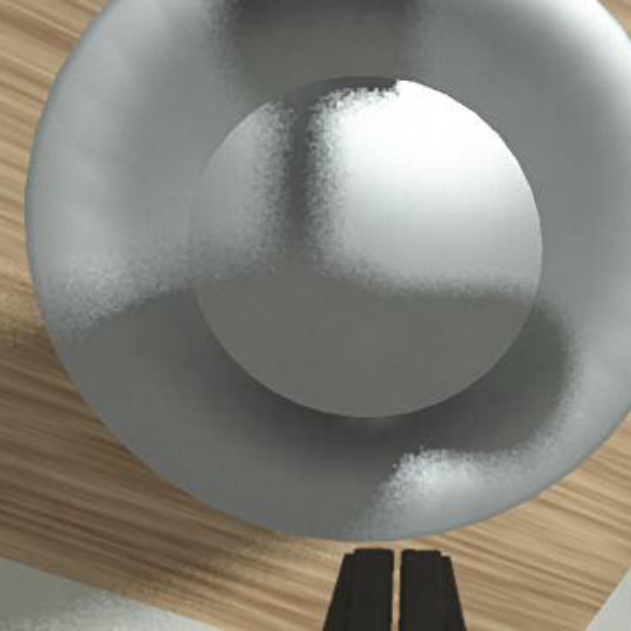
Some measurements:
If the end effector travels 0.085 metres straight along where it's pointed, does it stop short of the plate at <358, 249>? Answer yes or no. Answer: Yes.
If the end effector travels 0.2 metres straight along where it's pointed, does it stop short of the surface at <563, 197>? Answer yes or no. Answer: No.
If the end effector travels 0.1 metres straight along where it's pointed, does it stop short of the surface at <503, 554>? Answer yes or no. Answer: Yes.
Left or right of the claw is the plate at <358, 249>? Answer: Left.
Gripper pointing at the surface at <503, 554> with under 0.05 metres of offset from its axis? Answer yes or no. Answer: No.
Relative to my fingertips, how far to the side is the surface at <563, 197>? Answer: Right: 0.051 metres.
